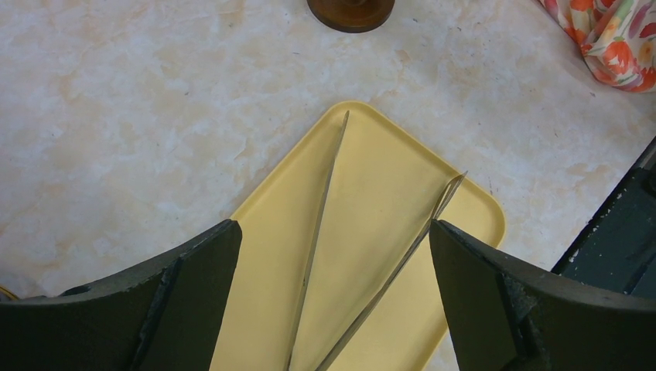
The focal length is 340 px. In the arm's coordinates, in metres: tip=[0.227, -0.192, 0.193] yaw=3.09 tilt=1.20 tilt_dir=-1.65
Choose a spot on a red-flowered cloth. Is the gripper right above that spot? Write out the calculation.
Red-flowered cloth: at (609, 26)
Spot straight below the gripper: (320, 266)
Error right in the image ≈ 0.315 m
Error up in the image ≈ 0.258 m
Image right, in the arm's axes = (cos(yaw), sin(yaw)) = (cos(3.09), sin(3.09)) = (-0.999, 0.052)
Image up, in the arm's axes = (-sin(yaw), cos(yaw)) = (-0.052, -0.999)
Move = error right × image right + error up × image up = 0.315 × (-0.999, 0.052) + 0.258 × (-0.052, -0.999) = (-0.328, -0.241) m
New position = tip + move = (0.227, -0.192) + (-0.328, -0.241) = (-0.101, -0.433) m
Distance to move = √((-0.328)² + (-0.241)²) = 0.407 m
Lined up (within 0.02 m)? 0.407 ≥ 0.02, so no
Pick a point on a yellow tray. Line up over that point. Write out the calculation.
Yellow tray: at (390, 175)
Spot straight below the gripper: (320, 266)
Error right in the image ≈ 0.071 m
Error up in the image ≈ 0.092 m
Image right, in the arm's axes = (cos(yaw), sin(yaw)) = (cos(3.09), sin(3.09)) = (-0.999, 0.052)
Image up, in the arm's axes = (-sin(yaw), cos(yaw)) = (-0.052, -0.999)
Move = error right × image right + error up × image up = 0.071 × (-0.999, 0.052) + 0.092 × (-0.052, -0.999) = (-0.076, -0.088) m
New position = tip + move = (0.227, -0.192) + (-0.076, -0.088) = (0.151, -0.280) m
Distance to move = √((-0.076)² + (-0.088)²) = 0.116 m
Lined up before the move (within 0.02 m)? 0.116 ≥ 0.02, so no
